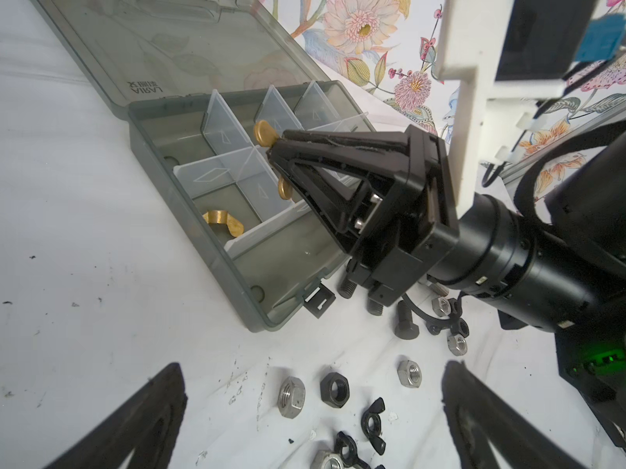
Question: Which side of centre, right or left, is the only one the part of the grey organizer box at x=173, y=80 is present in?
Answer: left

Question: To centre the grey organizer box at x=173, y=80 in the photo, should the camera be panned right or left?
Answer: left

